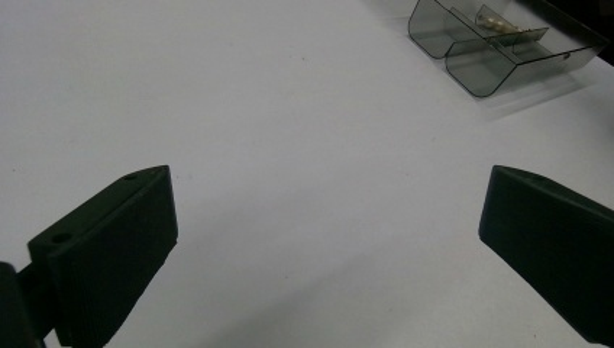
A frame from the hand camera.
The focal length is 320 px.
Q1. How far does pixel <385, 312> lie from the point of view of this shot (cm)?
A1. Roughly 16 cm

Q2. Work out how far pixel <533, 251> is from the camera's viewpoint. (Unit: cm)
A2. Roughly 8 cm

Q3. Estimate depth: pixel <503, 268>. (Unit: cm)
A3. Roughly 19 cm

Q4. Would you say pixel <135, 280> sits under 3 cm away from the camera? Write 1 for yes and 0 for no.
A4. 0

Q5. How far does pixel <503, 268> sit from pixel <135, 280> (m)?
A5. Roughly 0.20 m

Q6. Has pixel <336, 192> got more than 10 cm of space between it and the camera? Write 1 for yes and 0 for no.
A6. 1

